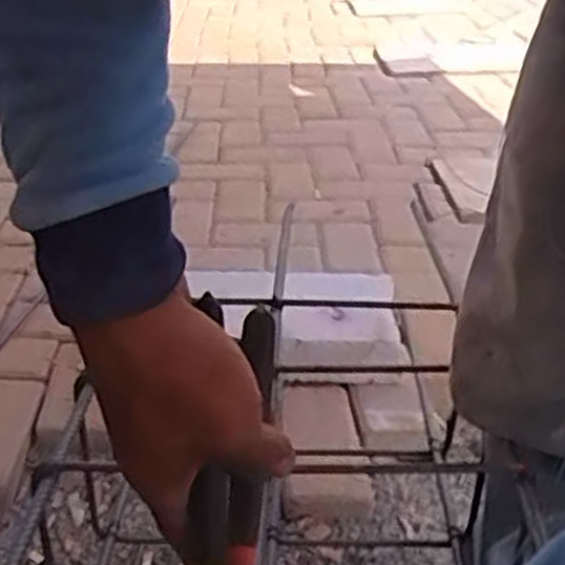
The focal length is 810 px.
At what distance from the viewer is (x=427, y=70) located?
2.54m

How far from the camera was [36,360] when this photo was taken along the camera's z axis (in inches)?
45.44

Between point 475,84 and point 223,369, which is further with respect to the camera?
point 475,84

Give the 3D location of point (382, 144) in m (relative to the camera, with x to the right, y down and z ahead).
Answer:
(0.235, -0.329, 1.955)

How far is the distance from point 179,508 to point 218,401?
61 mm

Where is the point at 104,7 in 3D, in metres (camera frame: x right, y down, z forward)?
(-0.066, -0.102, 0.292)

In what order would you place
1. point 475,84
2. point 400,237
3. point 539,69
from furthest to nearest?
point 475,84
point 400,237
point 539,69

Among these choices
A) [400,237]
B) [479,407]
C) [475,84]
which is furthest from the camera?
[475,84]

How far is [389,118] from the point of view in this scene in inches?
87.35

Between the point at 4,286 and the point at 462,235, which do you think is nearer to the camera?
the point at 4,286

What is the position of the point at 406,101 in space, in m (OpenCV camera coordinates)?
(0.345, -0.510, 2.316)

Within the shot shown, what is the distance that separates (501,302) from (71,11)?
36.4 cm

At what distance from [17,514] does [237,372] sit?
76.6cm

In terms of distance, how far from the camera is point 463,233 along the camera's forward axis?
5.272ft

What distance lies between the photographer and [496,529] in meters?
0.68

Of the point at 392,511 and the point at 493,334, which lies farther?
the point at 392,511

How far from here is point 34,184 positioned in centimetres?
28.1

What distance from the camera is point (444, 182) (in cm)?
178.4

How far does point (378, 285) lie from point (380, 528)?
0.40m

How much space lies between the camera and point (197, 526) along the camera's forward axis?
1.110 feet

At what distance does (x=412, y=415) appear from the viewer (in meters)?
1.08

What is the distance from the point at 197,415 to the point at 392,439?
0.80m

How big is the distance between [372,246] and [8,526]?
33.59 inches
